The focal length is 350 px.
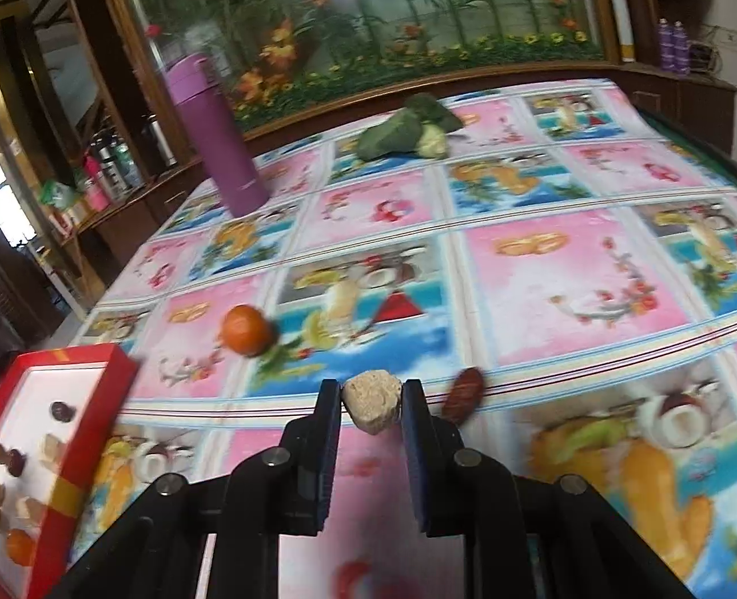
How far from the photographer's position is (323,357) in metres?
0.21

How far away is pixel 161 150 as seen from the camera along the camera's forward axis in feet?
4.43

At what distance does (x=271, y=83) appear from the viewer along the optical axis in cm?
112.8

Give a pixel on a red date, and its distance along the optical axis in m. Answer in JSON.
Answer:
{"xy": [462, 387], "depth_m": 0.149}

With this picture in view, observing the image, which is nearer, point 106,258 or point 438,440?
point 438,440

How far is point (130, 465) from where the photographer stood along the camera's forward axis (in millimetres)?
179

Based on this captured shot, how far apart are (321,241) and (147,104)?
1660 mm

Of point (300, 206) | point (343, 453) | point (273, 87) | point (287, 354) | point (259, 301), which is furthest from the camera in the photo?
point (273, 87)

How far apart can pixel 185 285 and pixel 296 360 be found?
20.5cm

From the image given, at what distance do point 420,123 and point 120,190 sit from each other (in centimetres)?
173.1

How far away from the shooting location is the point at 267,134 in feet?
3.94

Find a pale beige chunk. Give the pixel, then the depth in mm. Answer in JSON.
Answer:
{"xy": [373, 399], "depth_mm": 121}

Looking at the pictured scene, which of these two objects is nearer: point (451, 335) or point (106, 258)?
point (451, 335)

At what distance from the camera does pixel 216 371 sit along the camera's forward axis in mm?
227

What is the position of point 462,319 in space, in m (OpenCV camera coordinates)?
(0.054, 0.011, 0.197)

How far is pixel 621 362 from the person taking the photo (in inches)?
5.56

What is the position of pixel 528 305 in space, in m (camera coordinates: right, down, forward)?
(0.092, 0.003, 0.189)

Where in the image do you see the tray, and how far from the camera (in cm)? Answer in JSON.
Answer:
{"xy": [86, 440], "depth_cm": 18.1}

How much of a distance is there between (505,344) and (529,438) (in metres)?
0.06

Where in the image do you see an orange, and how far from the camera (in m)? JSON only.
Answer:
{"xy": [246, 330], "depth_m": 0.212}

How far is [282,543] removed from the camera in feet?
0.41
